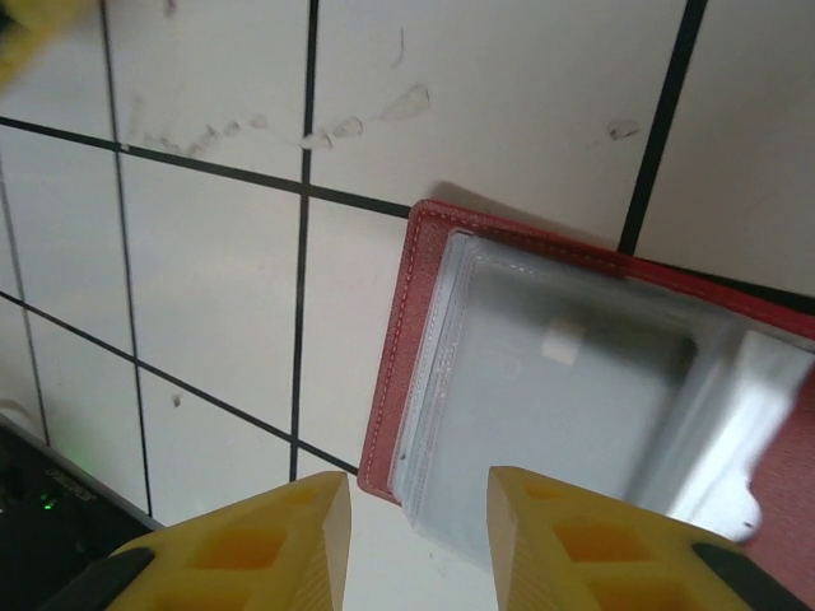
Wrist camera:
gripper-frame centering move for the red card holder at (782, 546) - 8.6 cm right, 3.0 cm down
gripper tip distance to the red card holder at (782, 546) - 9.2 cm
